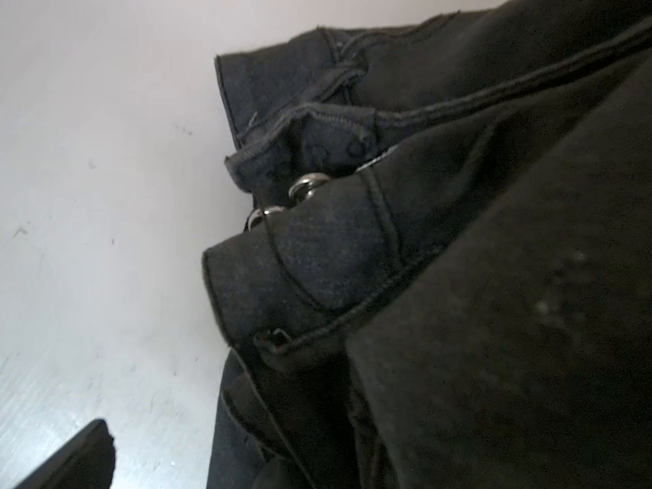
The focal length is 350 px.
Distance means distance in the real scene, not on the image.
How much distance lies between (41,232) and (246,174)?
0.321ft

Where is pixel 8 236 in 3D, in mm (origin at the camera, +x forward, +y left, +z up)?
(137, 144, 4)

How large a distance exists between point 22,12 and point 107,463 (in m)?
0.201

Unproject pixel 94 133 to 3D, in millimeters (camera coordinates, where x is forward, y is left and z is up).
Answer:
(153, 112, 50)

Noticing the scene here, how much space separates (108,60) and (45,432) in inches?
6.45

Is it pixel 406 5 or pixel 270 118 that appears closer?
pixel 270 118

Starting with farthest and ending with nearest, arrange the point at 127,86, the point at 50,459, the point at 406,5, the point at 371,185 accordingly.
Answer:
the point at 406,5, the point at 127,86, the point at 371,185, the point at 50,459

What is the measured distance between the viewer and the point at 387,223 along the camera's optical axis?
114mm

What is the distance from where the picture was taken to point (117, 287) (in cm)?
14.5

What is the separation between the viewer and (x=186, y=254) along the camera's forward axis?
154 millimetres

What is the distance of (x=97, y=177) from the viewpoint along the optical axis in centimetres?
15.0

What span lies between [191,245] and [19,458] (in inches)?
4.27

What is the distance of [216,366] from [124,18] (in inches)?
6.68

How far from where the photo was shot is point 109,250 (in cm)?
14.6

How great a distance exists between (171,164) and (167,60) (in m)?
0.053

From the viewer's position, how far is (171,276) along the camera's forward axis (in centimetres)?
15.1

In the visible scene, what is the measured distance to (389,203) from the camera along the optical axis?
11.5 centimetres

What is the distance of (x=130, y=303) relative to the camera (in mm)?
145

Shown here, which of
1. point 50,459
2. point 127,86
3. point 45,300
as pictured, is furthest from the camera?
point 127,86

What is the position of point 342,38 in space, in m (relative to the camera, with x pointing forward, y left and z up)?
(0.165, -0.007, 0.090)

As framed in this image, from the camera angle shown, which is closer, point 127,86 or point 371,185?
point 371,185

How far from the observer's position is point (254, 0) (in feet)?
0.596

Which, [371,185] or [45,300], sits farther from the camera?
[45,300]
